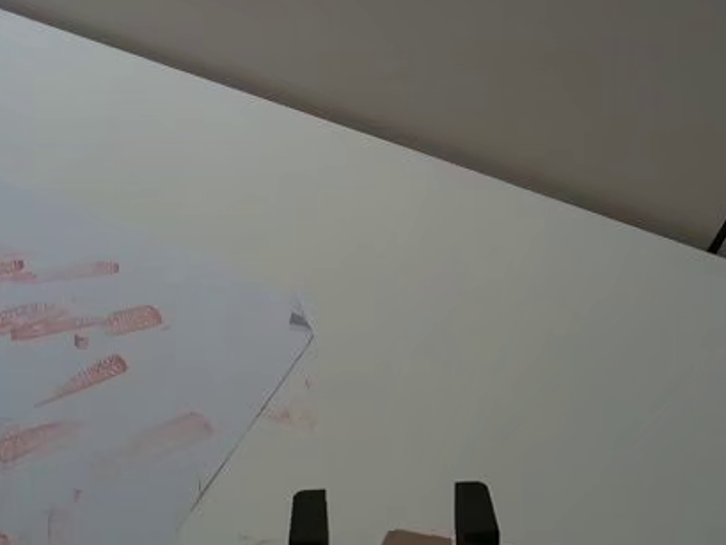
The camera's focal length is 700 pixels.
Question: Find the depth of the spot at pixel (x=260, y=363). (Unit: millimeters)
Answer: I'd estimate 275 millimeters.

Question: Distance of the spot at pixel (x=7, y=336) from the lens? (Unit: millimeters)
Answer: Approximately 272 millimeters.

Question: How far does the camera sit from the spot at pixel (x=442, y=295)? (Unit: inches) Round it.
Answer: Somewhere near 12 inches.

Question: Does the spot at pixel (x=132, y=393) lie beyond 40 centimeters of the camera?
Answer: no

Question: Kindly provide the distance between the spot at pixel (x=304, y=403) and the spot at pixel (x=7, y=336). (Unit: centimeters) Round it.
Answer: I'd say 12 centimeters.

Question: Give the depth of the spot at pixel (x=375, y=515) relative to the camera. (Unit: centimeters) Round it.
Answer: Maybe 23 centimeters.

